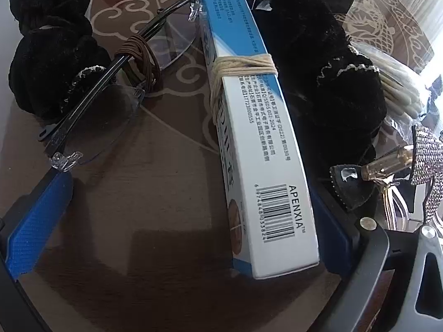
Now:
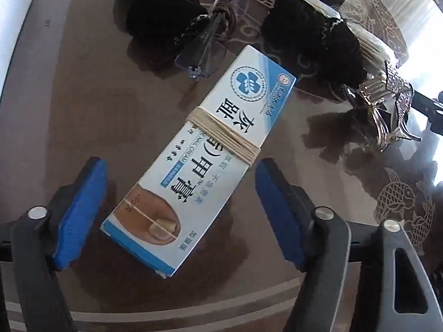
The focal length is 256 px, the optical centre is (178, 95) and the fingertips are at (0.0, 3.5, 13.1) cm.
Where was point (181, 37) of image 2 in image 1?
[64, 103]
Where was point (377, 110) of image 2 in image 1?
[394, 188]
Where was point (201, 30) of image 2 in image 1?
[90, 90]
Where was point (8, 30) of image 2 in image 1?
out of view
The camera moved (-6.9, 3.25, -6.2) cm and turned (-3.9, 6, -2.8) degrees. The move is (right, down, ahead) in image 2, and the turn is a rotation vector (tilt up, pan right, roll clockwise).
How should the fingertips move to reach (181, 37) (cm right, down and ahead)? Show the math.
Match in image 1: (64, 103)
Lens distortion: small
Corrected for the turn = (64, 103) rotated by (3.9, -6, 2.8) degrees = (30, 79)
Shift in x = 30 - 181 = -151 px
Pixels from centre = 30 - 178 = -148 px
Depth = (focal length * move right - pixels from centre * move ahead) / shift = (256 * (-6.9) - (-148) * (-6.2)) / (-151) = (-1766.4 - 917.6) / (-151) = -2684 / (-151) = 17.8 cm
Right of the camera = (x - centre x) * depth / focal length = (181 - 178) * 17.8 / 256 = 0.2 cm
Down from the camera = (y - centre y) * depth / focal length = (37 - 95) * 17.8 / 256 = -4.0 cm
From the fingertips = (right, down, depth) - fingertips = (0.2, -4.0, 17.8) - (0.0, 3.5, 13.1) = (0.2, -7.5, 4.7) cm
If I closed now, would that point be between the fingertips? no
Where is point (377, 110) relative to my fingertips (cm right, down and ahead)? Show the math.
Match in image 1: (394, 188)
Lens distortion: too large to triangulate
Depth by eye: about 15.5 cm
Right of the camera: about 15.4 cm
Down from the camera: about 1.1 cm
From the fingertips = (right, down, depth) - fingertips = (15.4, 1.1, 15.5) - (0.0, 3.5, 13.1) = (15.4, -2.4, 2.4) cm
If I closed now, would that point be between the fingertips? no
